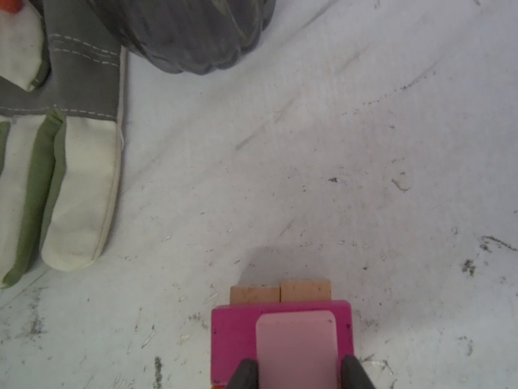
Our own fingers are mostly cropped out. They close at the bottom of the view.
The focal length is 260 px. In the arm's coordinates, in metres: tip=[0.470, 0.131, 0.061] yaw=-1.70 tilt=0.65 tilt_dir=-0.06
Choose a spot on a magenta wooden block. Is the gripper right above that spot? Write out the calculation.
Magenta wooden block: at (233, 338)
Where the gripper would land: (293, 368)
Gap right in the picture ≈ -0.026 m
Gap up in the picture ≈ 0.008 m
Picture right, in the arm's axes = (cos(yaw), sin(yaw)) = (cos(-1.70), sin(-1.70)) = (-0.129, -0.992)
Picture up, in the arm's axes = (-sin(yaw), cos(yaw)) = (0.992, -0.129)
Move = gap right · picture right + gap up · picture up = -0.026 · (-0.129, -0.992) + 0.008 · (0.992, -0.129) = (0.011, 0.025) m
Target = tip + move = (0.470, 0.131) + (0.011, 0.025) = (0.481, 0.156) m
Distance to move = √(0.011² + 0.025²) = 0.027 m
Lined up (within 0.02 m)? 0.027 ≥ 0.02, so no
